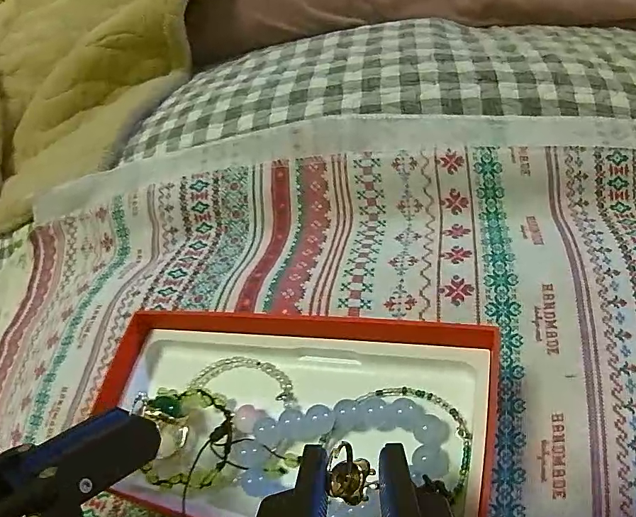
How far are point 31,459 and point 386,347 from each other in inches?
5.80

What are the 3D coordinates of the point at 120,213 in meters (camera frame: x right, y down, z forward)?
(-0.179, -0.047, 0.369)

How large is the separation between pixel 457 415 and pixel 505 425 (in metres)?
0.046

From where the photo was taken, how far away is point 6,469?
0.119 m

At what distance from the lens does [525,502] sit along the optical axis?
151 millimetres

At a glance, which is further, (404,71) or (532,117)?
(404,71)

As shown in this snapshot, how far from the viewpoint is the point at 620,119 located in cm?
25.9

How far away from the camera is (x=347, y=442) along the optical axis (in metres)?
0.158

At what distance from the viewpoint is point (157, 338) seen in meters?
0.218

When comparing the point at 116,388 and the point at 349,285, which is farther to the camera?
the point at 349,285

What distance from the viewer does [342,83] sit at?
0.355 m

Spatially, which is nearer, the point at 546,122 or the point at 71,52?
the point at 546,122

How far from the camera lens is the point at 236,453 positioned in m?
0.162

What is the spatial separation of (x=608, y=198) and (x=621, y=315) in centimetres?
10.5

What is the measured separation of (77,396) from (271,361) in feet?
0.541

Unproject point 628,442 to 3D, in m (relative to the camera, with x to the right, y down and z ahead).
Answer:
(0.140, 0.077, 0.147)

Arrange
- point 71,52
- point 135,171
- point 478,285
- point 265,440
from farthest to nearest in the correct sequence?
point 71,52 > point 135,171 > point 478,285 > point 265,440

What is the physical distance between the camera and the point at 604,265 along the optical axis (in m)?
0.206

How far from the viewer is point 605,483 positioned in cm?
14.0

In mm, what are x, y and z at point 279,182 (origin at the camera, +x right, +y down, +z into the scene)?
(-29, -58, 327)

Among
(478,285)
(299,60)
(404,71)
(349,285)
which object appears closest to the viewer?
(478,285)

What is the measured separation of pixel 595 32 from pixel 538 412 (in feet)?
1.450

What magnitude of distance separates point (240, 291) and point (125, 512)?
5.95 inches
